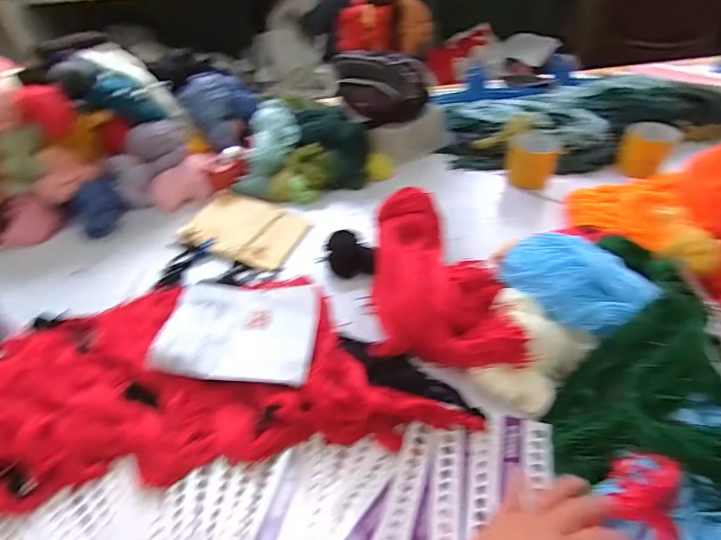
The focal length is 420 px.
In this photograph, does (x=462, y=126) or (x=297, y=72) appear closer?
(x=462, y=126)

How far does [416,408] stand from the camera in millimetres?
486

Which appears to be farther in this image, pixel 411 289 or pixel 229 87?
pixel 229 87

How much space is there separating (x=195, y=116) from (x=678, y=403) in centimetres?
92.6

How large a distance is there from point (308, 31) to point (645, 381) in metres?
2.33

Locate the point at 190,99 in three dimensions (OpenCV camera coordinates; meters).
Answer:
(-0.356, -0.354, 0.878)

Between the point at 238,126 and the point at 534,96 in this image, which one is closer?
the point at 238,126

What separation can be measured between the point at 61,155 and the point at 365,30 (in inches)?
72.94

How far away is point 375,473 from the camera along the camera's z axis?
1.494ft

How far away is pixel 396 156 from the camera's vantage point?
95.8cm

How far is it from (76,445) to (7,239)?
0.54 m

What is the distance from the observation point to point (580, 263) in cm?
53.6

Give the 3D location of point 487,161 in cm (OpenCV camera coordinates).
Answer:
(26.6, -22.6, 90.4)

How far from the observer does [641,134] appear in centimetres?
85.9

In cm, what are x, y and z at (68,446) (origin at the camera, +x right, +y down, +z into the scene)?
(-34.2, 20.7, 46.5)

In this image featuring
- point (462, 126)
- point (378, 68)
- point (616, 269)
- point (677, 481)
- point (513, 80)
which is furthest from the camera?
point (513, 80)

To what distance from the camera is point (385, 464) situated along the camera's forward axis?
47.0 cm

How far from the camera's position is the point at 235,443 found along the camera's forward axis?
472mm

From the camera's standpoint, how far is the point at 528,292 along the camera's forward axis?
1.797ft

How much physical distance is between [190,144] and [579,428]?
0.81 metres

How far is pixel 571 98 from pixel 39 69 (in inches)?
44.50

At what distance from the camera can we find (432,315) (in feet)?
1.91

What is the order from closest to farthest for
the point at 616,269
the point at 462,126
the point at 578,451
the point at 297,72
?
the point at 578,451 < the point at 616,269 < the point at 462,126 < the point at 297,72
